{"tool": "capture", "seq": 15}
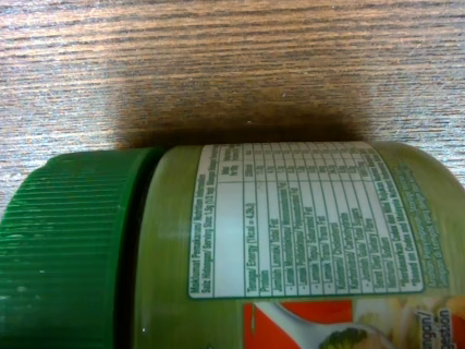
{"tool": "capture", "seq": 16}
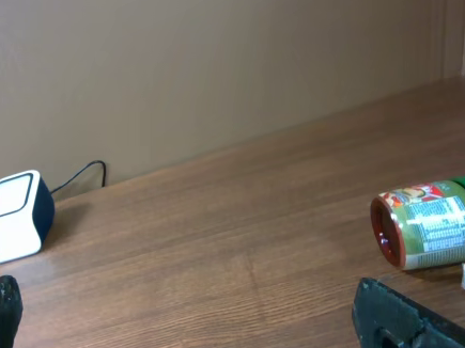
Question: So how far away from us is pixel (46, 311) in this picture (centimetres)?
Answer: 36.7 cm

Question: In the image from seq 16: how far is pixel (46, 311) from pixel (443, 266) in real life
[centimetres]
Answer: 39.6 cm

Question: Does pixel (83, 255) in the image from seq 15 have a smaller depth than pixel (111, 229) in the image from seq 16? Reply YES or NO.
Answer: YES

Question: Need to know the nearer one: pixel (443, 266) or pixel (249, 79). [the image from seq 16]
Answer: pixel (443, 266)

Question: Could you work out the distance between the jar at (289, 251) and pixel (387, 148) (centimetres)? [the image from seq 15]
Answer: 3.9 cm

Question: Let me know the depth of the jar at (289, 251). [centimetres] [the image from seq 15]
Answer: 6.4 cm

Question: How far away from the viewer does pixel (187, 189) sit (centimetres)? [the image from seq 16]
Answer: 53.6 cm

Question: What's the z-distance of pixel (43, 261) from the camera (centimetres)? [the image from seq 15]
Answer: 6.6 cm

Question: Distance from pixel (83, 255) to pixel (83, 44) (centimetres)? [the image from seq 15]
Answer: 5.2 cm

